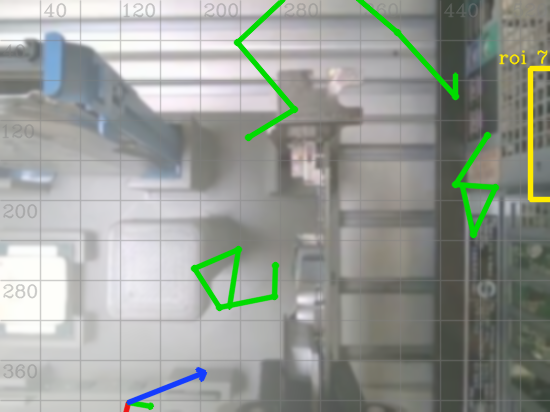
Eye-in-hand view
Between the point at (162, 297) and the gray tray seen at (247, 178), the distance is 14.9 cm.
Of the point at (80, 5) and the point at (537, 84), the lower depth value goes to the point at (537, 84).
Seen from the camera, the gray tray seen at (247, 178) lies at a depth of 27.5 cm.
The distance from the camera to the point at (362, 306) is 27.8 cm.
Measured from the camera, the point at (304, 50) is 28.2 cm away.
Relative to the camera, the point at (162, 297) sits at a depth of 13.3 cm.
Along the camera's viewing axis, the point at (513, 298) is 24.8 cm out.
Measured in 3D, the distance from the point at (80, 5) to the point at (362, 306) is 25.4 cm.
